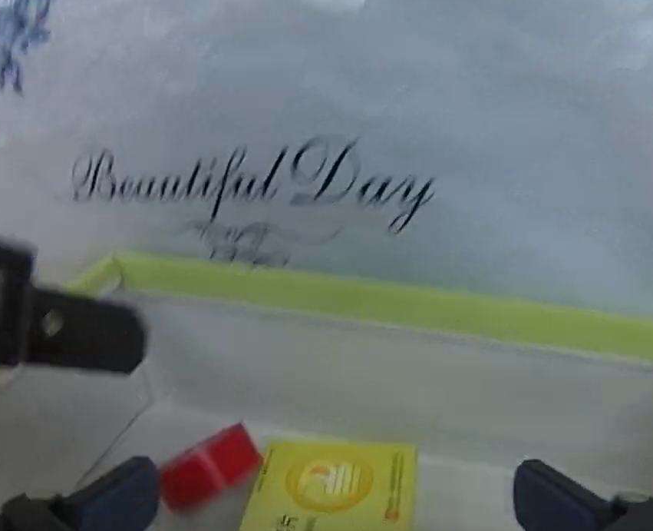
9 cm: is the surface at (x=209, y=21) farther than that from the camera?
yes
16 cm: is the surface at (x=150, y=265) farther than that from the camera?
yes
50 cm: is the surface at (x=322, y=18) farther than that from the camera?
no
9 cm: is the surface at (x=595, y=379) farther than that from the camera?
yes
10 cm: is the surface at (x=113, y=196) farther than that from the camera?
yes
50 cm: is the surface at (x=39, y=241) farther than that from the camera?
no
